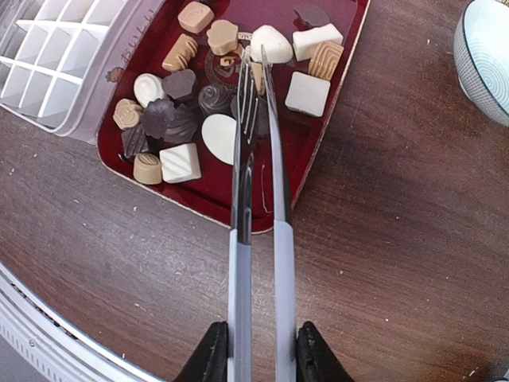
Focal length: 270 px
Query: Splitting the image down the middle and listing items per half, on which half's list, right or left, does the white divided box at (50, 45) not appear?
Result: right
Query: If you kept only the pixel columns with index below width / 2, would the part of the white divided box at (50, 45) still be visible?
Result: yes
Query: Seen from the wrist camera, if a straight sideways move brings the gripper against the chocolate at (179, 85), which side of the chocolate at (179, 85), left or right, gets touched?
Result: right
